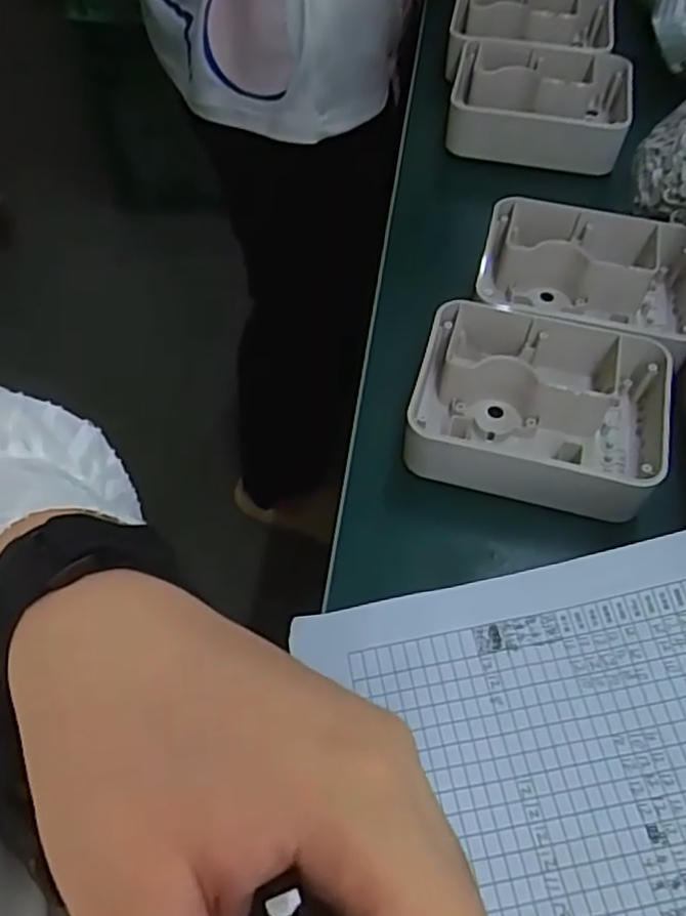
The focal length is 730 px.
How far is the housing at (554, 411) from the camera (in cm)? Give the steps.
Edge pixels: (411, 393), (669, 445)
Physical span ≈ 14.3 cm
Span in pixels = √((669 − 411)² + (445 − 393)²) = 263 px
Depth = focal length × physical span / span in pixels = 730 × 14.3 / 263 = 39.7 cm
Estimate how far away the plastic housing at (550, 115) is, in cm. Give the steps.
Edge pixels: (449, 97), (632, 121)
Physical span ≈ 13.9 cm
Span in pixels = √((632 − 449)² + (121 − 97)²) = 185 px
Depth = focal length × physical span / span in pixels = 730 × 13.9 / 185 = 54.8 cm
